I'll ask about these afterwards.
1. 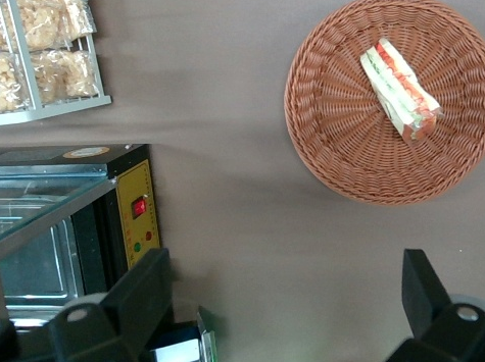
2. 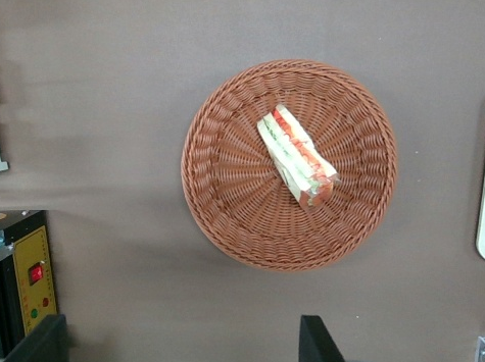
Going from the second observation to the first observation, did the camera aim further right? no
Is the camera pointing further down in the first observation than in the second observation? yes
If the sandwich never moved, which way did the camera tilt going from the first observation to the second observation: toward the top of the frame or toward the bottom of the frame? toward the top of the frame
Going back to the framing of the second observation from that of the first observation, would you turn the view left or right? right
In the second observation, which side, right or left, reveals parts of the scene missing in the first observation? right
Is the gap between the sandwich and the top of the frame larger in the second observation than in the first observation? yes
